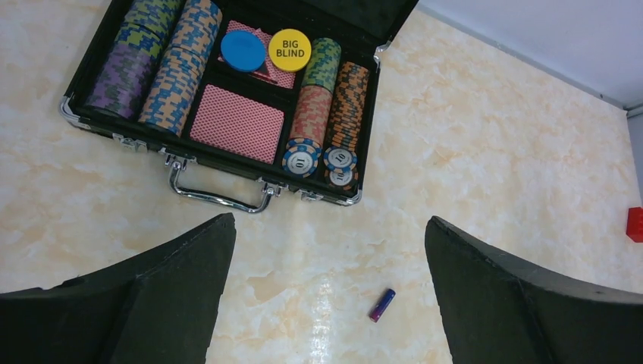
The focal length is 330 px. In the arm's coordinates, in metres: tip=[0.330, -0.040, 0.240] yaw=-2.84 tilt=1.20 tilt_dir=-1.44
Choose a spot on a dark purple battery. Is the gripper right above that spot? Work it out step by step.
Dark purple battery: at (387, 297)
Going straight down, the gripper lands at: (242, 257)
Offset right in the image ≈ 0.173 m
Offset up in the image ≈ -0.042 m
Image right, in the arm's axes = (cos(yaw), sin(yaw)) = (cos(-2.84), sin(-2.84)) = (-0.955, -0.297)
Image up, in the arm's axes = (-sin(yaw), cos(yaw)) = (0.297, -0.955)
Move = offset right · image right + offset up · image up = 0.173 · (-0.955, -0.297) + (-0.042) · (0.297, -0.955) = (-0.178, -0.011) m
Goal = tip + move = (0.330, -0.040) + (-0.178, -0.011) = (0.152, -0.051) m
Length of the move = √((-0.178)² + (-0.011)²) = 0.178 m
Lined up (within 0.02 m)? 0.178 ≥ 0.02, so no
